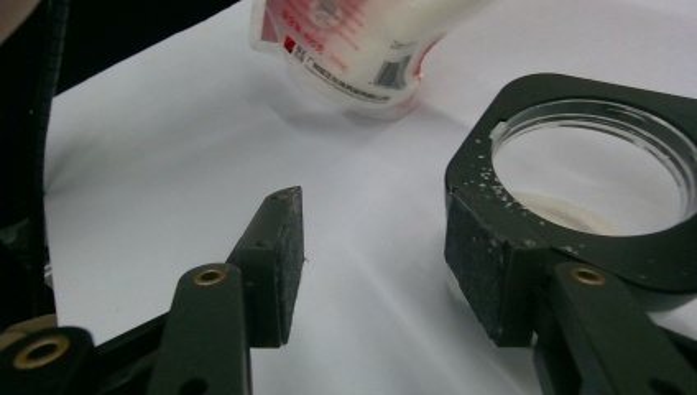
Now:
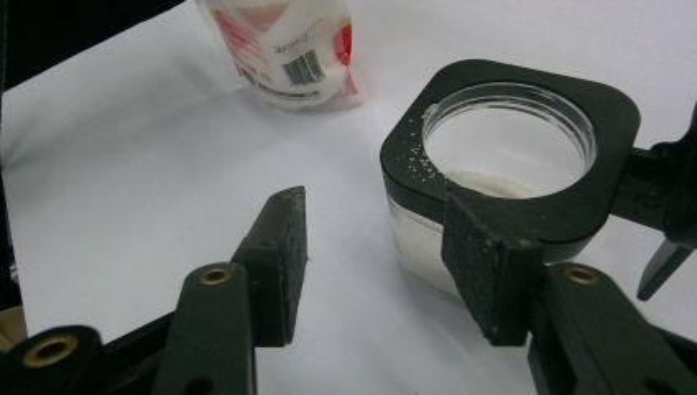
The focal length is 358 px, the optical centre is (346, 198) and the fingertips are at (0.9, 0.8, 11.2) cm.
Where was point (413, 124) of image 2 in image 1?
[481, 145]
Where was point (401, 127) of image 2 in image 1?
[468, 148]
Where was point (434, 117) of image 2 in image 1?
[502, 137]
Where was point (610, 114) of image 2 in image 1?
out of view
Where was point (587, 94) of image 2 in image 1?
[690, 114]
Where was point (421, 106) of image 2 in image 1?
[489, 124]
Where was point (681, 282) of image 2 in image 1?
out of view
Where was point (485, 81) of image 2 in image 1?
[561, 97]
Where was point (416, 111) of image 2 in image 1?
[484, 130]
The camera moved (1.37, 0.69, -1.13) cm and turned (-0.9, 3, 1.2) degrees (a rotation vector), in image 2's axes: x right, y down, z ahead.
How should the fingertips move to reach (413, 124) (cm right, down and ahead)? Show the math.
Match in image 1: (481, 145)
Lens distortion: small
Without the rotation = (481, 145) rotated by (0.9, -3, -1.2) degrees = (459, 138)
Disparity in x = 459 - 413 = 46 px
Pixels from centre = 459 - 346 = 113 px
Depth = (focal length · move right - pixels from centre · move ahead) / disparity = (358 · 1.37 - 113 · (-1.13)) / 46 = (490.46 - (-127.69)) / 46 = 618.15 / 46 = 13.4 cm
Right of the camera = (x - centre x) · depth / focal length = (413 - 346) · 13.4 / 358 = 2.5 cm
Down from the camera = (y - centre y) · depth / focal length = (124 - 198) · 13.4 / 358 = -2.8 cm
From the fingertips = (right, down, depth) - fingertips = (2.5, -2.8, 13.4) - (0.9, 0.8, 11.2) = (1.6, -3.6, 2.2) cm
Would closing now pinch that exact spot? no
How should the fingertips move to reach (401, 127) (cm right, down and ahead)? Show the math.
Match in image 1: (468, 148)
Lens distortion: small
Without the rotation = (468, 148) rotated by (0.9, -3, -1.2) degrees = (447, 141)
Disparity in x = 447 - 401 = 46 px
Pixels from centre = 447 - 346 = 101 px
Depth = (focal length · move right - pixels from centre · move ahead) / disparity = (358 · 1.37 - 101 · (-1.13)) / 46 = (490.46 - (-114.13)) / 46 = 604.59 / 46 = 13.1 cm
Right of the camera = (x - centre x) · depth / focal length = (401 - 346) · 13.1 / 358 = 2.0 cm
Down from the camera = (y - centre y) · depth / focal length = (127 - 198) · 13.1 / 358 = -2.6 cm
From the fingertips = (right, down, depth) - fingertips = (2.0, -2.6, 13.1) - (0.9, 0.8, 11.2) = (1.1, -3.4, 1.9) cm
Would closing now pinch that exact spot? no
